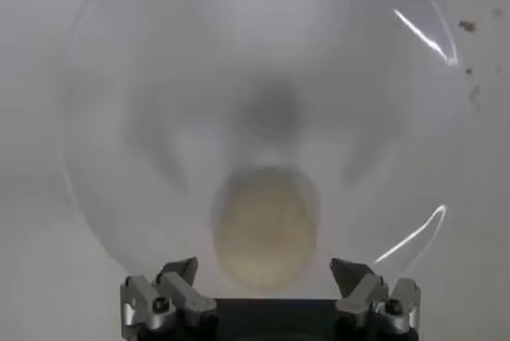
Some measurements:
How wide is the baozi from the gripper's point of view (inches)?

About 3.3 inches.

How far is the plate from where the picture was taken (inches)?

About 10.6 inches.

